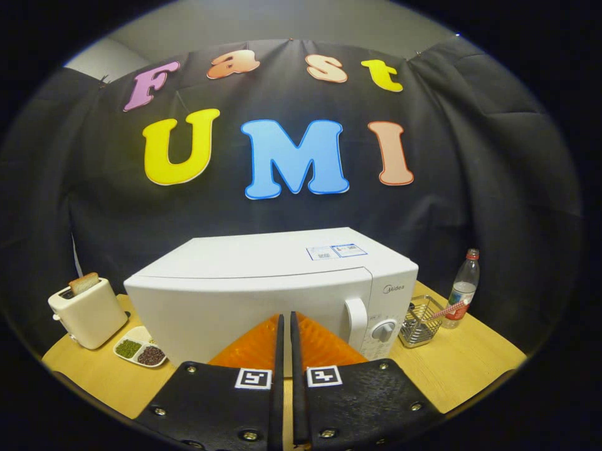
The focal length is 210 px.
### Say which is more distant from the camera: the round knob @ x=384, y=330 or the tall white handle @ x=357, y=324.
round knob

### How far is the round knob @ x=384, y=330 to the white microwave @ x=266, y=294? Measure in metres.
0.176

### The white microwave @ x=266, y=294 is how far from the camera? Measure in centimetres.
19.5

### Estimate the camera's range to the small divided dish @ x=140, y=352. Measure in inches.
10.1

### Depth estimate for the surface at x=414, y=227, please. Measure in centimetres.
68.3

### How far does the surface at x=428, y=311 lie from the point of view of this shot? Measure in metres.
0.325

